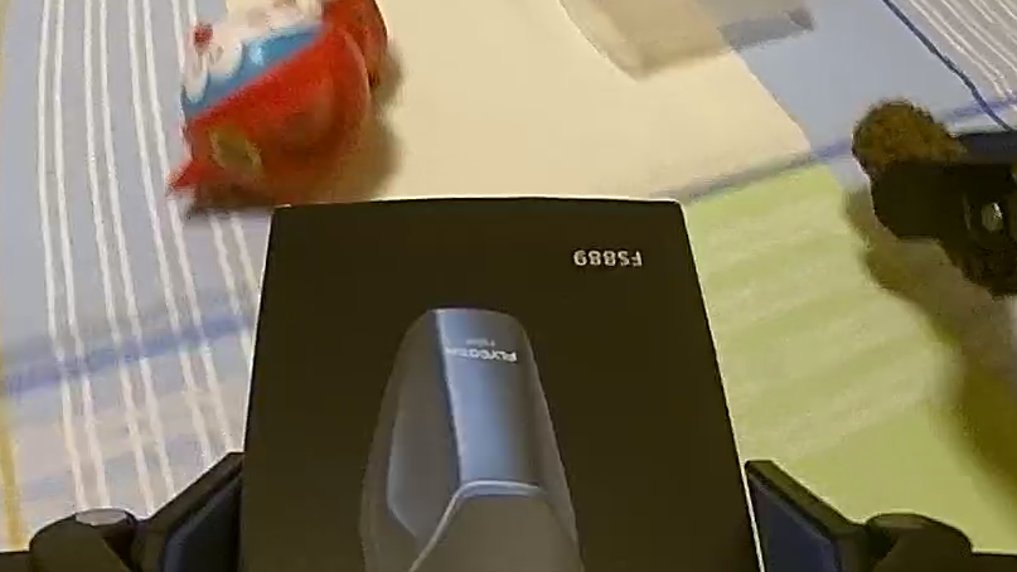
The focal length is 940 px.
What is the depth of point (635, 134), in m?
0.257
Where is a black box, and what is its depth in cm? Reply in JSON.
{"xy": [497, 519], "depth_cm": 11.9}
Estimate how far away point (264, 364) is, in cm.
13.6
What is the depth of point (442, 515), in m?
0.120
